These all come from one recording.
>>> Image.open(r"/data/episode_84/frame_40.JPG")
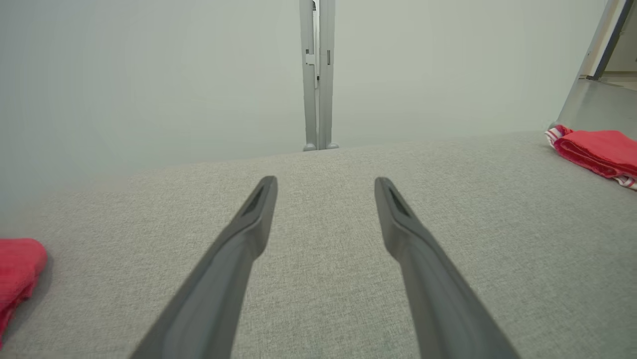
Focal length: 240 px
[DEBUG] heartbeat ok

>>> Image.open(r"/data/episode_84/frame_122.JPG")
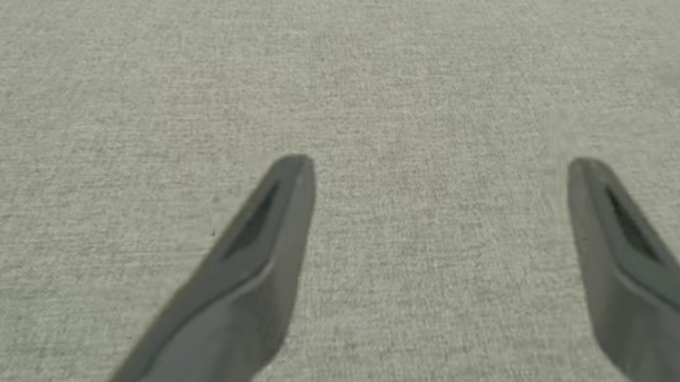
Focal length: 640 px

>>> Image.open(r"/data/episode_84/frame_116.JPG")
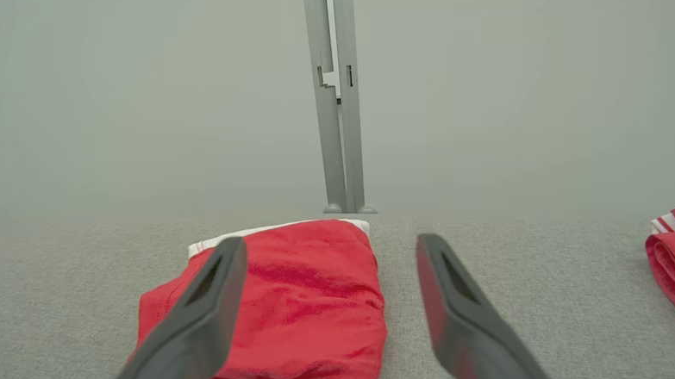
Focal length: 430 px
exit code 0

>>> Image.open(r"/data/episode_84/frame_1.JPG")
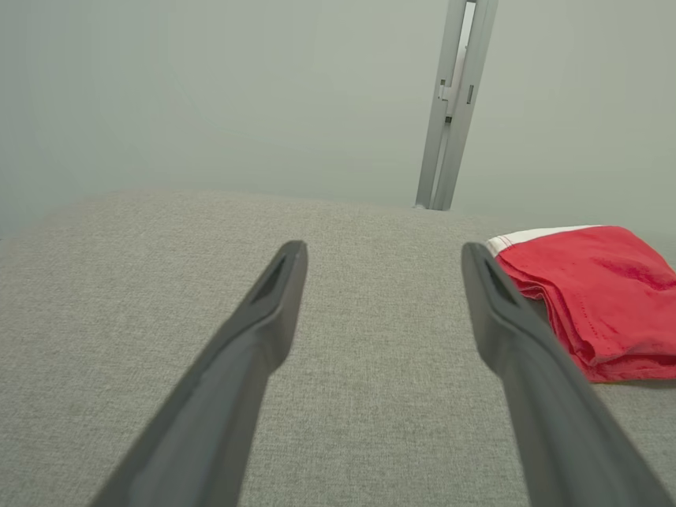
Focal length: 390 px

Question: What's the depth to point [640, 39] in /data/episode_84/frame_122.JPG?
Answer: about 27.1 cm

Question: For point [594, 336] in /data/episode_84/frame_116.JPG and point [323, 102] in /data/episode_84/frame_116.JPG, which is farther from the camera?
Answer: point [323, 102] in /data/episode_84/frame_116.JPG

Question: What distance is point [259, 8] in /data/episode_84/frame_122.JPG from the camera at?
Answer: about 29.0 cm

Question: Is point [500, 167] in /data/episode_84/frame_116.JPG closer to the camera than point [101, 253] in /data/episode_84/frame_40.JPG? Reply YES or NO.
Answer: NO

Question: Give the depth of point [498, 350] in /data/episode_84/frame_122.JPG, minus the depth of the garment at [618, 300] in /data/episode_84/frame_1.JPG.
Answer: -11.1 cm

